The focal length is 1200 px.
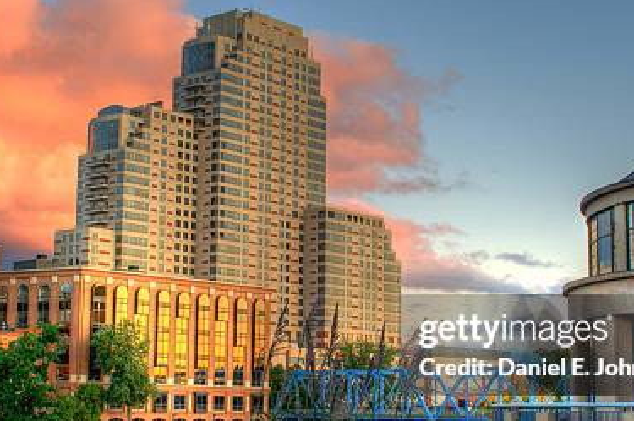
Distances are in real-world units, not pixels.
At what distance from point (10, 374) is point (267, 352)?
25.4ft

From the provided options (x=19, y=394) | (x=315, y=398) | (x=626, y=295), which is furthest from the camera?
(x=626, y=295)

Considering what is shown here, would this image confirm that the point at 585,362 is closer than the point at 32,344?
No

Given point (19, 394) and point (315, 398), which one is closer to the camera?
point (315, 398)

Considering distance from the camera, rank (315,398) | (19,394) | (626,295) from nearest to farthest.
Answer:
(315,398)
(19,394)
(626,295)

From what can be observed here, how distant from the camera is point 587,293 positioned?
62.7m

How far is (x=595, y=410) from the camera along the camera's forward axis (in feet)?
178

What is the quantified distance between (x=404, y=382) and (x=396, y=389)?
74 centimetres

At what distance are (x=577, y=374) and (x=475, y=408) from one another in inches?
356

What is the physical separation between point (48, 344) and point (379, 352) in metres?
8.94

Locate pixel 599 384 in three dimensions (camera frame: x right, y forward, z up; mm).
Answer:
(14762, 62655, -9108)

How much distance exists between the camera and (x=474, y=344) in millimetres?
61411

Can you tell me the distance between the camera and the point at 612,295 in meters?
60.6

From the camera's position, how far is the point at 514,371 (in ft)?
216

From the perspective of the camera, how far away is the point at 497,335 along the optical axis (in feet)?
196

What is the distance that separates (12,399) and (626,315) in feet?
154

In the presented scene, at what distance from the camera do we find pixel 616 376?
60.7m

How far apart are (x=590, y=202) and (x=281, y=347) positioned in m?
55.4

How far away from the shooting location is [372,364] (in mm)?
12450

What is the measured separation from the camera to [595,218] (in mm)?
66145

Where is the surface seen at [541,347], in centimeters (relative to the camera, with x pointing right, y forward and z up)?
(1284, 6844, -782)

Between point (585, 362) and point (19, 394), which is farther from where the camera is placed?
point (585, 362)

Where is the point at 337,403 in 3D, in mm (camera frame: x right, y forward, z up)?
(194, 11435, -1844)
